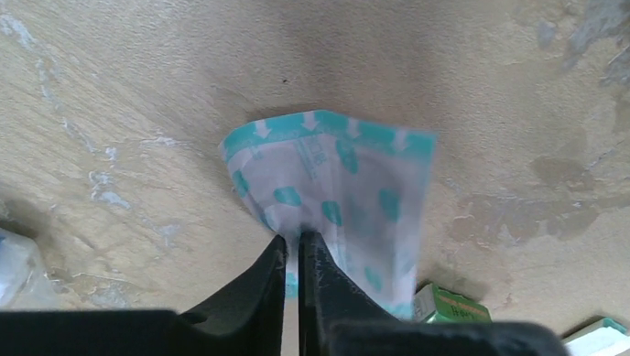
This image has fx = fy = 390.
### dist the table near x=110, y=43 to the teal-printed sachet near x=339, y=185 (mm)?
79

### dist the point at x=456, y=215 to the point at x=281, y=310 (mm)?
72

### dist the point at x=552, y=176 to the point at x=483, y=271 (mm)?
52

